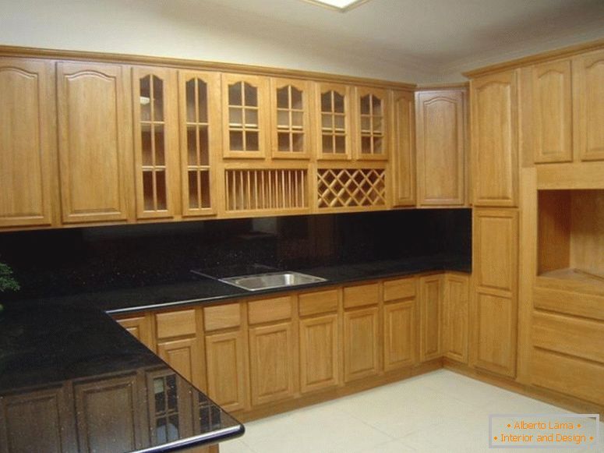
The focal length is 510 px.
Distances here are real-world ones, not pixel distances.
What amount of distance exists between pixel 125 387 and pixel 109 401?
11 cm

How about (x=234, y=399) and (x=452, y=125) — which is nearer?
(x=234, y=399)

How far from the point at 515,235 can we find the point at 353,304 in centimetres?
119

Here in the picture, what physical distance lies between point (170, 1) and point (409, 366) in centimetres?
304

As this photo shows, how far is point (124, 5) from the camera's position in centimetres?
316

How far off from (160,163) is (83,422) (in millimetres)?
1964

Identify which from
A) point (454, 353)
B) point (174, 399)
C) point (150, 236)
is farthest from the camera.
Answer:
point (454, 353)

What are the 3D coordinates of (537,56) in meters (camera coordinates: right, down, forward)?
(1.49, -1.07, 3.20)

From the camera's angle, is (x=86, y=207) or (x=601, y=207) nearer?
(x=86, y=207)

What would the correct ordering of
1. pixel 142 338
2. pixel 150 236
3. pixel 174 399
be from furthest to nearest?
1. pixel 150 236
2. pixel 142 338
3. pixel 174 399

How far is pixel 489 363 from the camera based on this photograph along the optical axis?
3.63m

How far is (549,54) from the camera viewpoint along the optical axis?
10.3ft

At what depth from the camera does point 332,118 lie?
12.0 feet

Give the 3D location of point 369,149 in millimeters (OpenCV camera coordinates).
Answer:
(516, -587, 3863)

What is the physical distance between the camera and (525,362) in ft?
11.2

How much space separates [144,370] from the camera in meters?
1.72

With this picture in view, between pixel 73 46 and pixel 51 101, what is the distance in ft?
1.59

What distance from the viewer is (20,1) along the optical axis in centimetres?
289

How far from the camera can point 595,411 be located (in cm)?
307

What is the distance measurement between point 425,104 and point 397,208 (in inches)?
33.3

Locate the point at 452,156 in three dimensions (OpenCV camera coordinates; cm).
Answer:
(116, -54, 393)

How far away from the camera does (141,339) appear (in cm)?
275

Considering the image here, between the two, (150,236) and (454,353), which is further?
(454,353)
